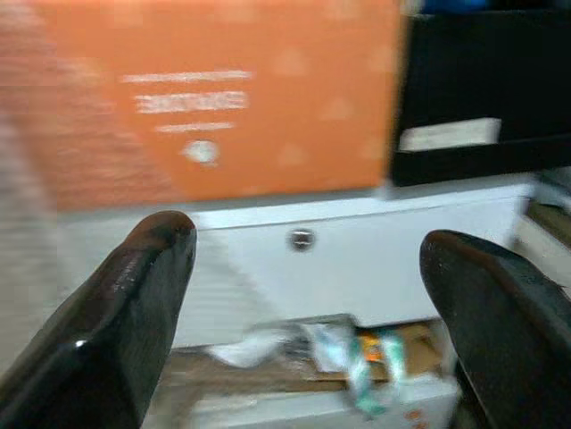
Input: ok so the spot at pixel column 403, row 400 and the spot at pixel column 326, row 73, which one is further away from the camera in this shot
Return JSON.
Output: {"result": "spot at pixel column 403, row 400"}
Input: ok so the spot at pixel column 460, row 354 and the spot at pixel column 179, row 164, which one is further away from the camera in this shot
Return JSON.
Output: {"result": "spot at pixel column 179, row 164"}
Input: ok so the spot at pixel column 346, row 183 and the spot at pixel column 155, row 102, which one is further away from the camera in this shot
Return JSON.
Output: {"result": "spot at pixel column 346, row 183"}
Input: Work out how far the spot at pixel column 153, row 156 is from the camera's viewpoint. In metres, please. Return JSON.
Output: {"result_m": 0.247}
